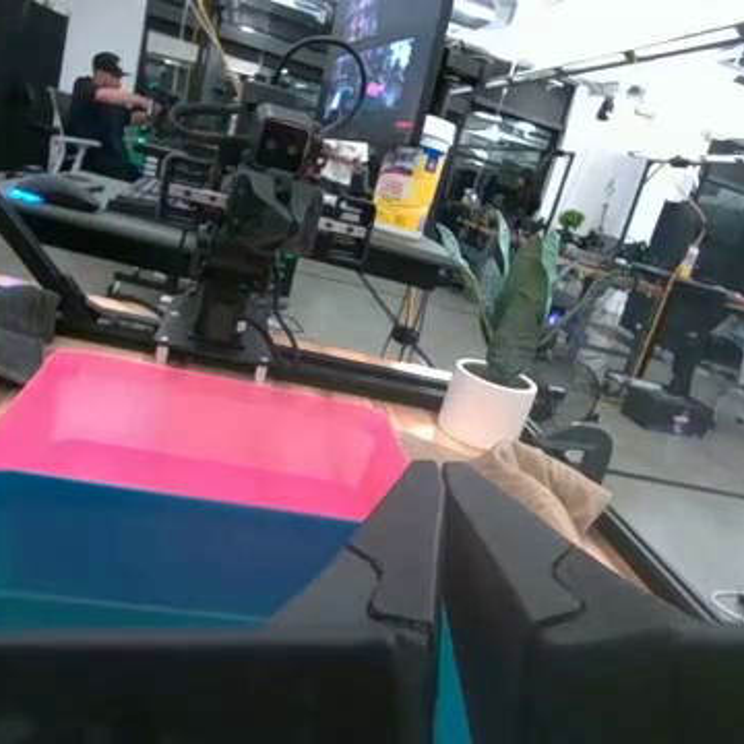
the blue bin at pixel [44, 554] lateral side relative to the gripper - Left.
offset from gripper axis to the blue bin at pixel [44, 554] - 18.2 cm to the left, 14.8 cm down.
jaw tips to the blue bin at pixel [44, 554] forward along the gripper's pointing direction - 18.9 cm.
